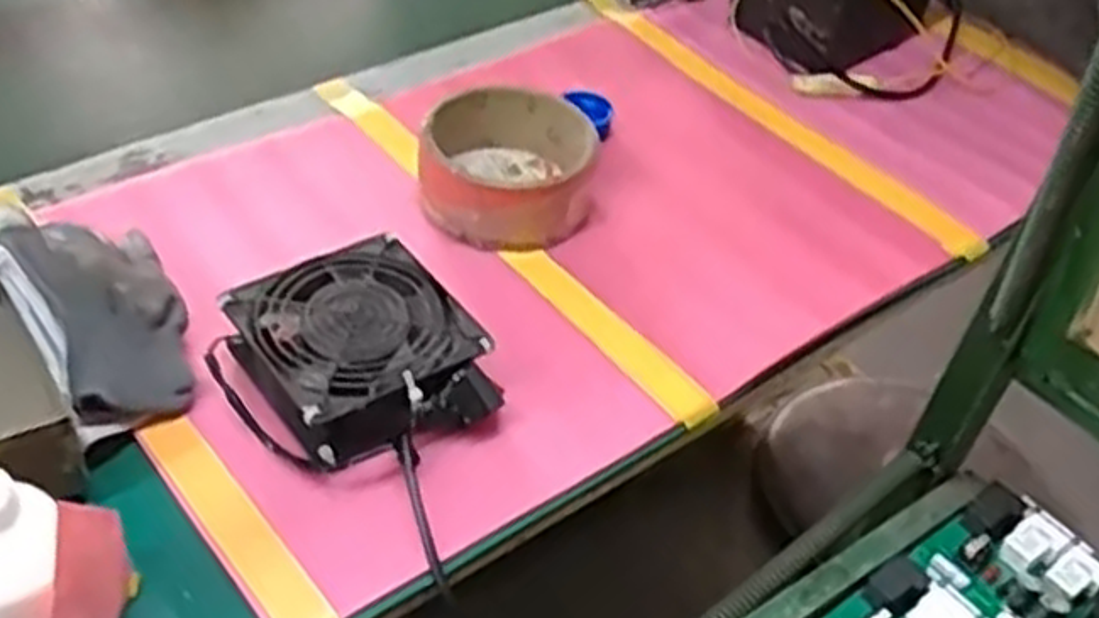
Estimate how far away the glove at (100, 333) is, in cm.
64.4
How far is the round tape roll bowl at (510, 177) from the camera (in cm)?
78.9
